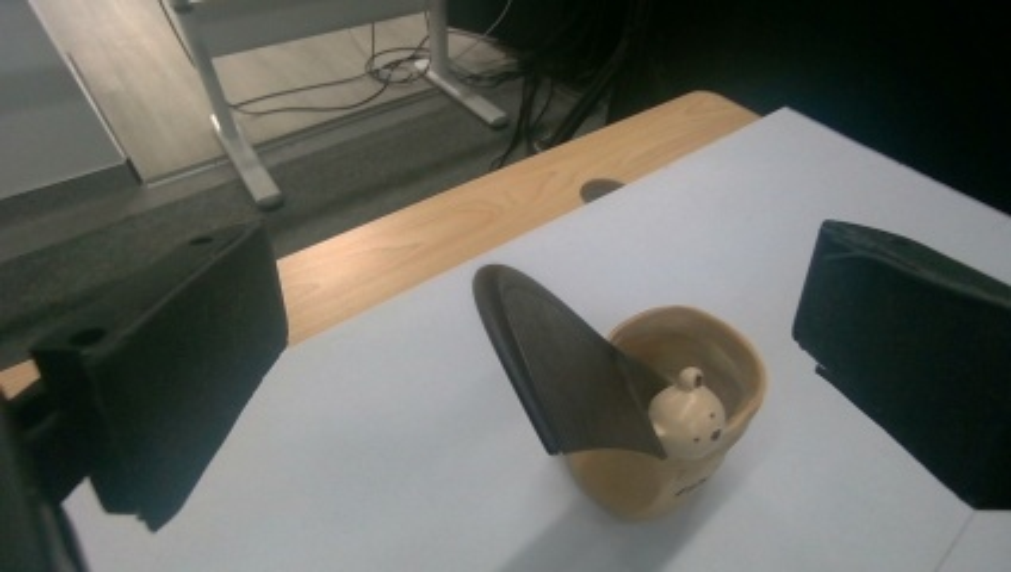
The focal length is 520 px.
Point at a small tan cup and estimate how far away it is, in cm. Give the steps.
Location: (675, 339)
Endpoints: (633, 519), (705, 314)
Size in the image = √((705 - 633)² + (519 - 314)²) = 217 px
Real size ≈ 10.3 cm
Distance from the camera = focal length · real size / size in the image = 520 · 10.3 / 217 = 24.7 cm
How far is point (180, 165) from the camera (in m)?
1.45
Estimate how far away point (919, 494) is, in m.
0.27
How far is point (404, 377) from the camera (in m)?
0.31
